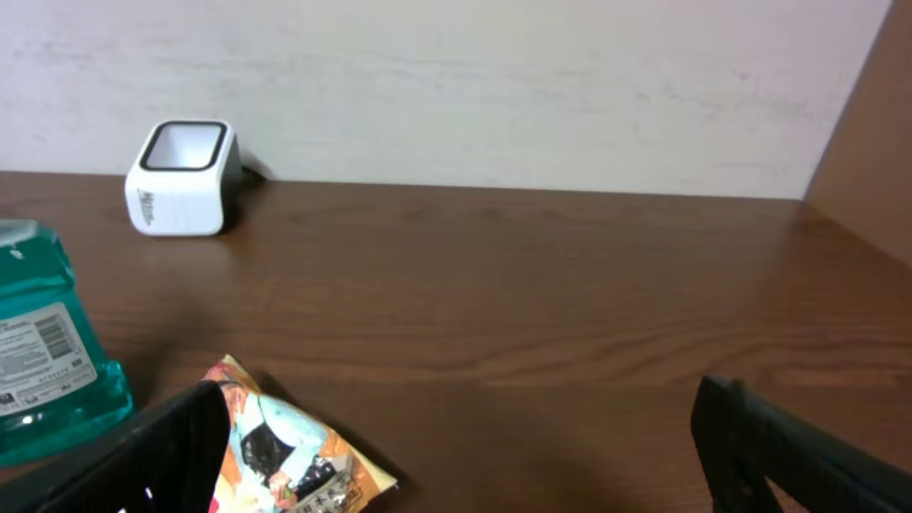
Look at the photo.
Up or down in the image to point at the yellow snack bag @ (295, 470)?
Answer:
down
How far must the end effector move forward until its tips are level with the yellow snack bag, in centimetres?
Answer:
approximately 8.0 centimeters
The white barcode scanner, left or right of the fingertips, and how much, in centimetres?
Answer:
26.0 centimeters to the left
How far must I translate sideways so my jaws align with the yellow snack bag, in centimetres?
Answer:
7.3 centimeters to the left
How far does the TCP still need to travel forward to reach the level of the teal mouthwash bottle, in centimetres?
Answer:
approximately 11.8 centimeters
